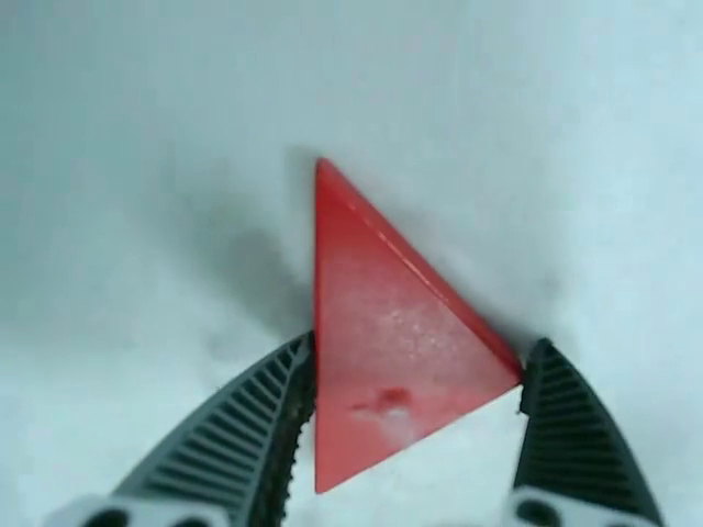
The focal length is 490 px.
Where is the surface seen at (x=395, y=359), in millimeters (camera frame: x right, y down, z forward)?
(10, 21, 112)

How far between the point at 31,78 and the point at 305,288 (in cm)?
6.4

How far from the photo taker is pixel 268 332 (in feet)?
0.38

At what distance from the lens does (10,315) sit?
12.0 cm

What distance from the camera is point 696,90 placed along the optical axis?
0.257 ft

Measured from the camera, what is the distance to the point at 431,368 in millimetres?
112

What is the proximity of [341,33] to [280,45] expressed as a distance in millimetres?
10

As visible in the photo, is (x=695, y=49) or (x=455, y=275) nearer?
(x=695, y=49)

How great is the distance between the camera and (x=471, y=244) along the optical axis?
0.10 meters

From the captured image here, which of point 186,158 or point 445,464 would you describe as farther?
point 445,464

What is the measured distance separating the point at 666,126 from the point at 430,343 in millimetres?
59

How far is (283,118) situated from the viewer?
8.8 cm

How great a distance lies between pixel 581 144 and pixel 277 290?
0.215 feet

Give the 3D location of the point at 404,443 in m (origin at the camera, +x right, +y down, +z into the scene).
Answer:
(0.013, 0.045, 0.125)

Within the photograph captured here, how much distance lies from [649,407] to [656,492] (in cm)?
3.4

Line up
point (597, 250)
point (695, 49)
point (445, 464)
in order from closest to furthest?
point (695, 49)
point (597, 250)
point (445, 464)

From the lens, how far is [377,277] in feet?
0.33

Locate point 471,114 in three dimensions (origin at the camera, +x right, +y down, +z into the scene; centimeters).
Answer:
(2.0, -2.5, 8.4)

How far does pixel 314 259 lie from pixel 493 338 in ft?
0.14

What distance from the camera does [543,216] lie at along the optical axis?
0.304ft

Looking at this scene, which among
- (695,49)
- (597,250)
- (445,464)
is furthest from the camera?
(445,464)

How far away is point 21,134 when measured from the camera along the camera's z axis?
95 millimetres

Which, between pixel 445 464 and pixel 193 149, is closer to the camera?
pixel 193 149
